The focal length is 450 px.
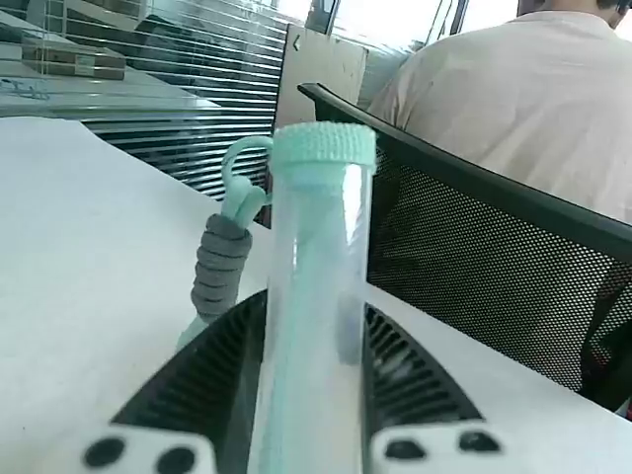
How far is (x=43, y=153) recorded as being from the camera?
0.54 m

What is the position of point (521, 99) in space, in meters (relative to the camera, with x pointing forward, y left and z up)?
(0.596, -0.279, 0.173)

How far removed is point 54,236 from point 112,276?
0.243ft

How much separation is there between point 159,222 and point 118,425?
1.336ft

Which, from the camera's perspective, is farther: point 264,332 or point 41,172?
point 41,172

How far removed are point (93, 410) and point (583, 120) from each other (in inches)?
23.95

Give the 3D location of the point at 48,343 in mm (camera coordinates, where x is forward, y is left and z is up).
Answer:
(302, 176, -76)

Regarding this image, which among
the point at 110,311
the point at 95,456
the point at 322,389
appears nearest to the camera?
the point at 95,456

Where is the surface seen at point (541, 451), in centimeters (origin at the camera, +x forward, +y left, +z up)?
(33.0, -17.0, -16.3)

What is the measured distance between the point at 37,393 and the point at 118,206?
245mm

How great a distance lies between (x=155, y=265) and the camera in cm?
40.6

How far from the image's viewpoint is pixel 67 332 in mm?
315

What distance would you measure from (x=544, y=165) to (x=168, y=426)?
1.982 feet

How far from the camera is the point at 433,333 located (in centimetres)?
42.4

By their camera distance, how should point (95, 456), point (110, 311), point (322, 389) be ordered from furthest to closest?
1. point (110, 311)
2. point (322, 389)
3. point (95, 456)

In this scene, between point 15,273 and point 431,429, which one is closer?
point 431,429

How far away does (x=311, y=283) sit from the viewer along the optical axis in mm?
118

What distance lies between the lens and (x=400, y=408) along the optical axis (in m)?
0.09

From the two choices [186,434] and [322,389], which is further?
[322,389]

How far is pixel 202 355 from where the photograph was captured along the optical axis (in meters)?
0.11

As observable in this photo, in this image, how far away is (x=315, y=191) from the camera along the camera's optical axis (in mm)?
117

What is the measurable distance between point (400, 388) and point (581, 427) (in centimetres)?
35.8

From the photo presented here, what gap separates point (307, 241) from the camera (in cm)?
11.9
